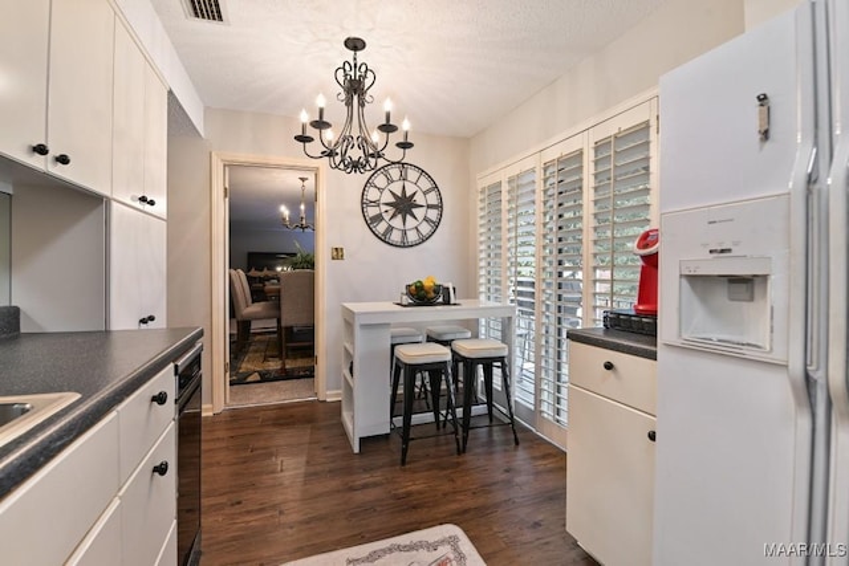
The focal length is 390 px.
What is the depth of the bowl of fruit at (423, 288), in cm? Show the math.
Edges: (405, 290), (441, 290)
Actual span ≈ 25.9 cm
Apparent span = 441 - 405 = 36 px
Distance from the camera = focal length · actual span / apparent span = 390 · 25.9 / 36 = 280.6 cm
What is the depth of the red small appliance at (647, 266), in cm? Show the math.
Edges: (647, 228), (646, 315)
Actual span ≈ 36.1 cm
Apparent span = √((647 - 646)² + (315 - 228)²) = 87 px
Distance from the camera = focal length · actual span / apparent span = 390 · 36.1 / 87 = 161.8 cm
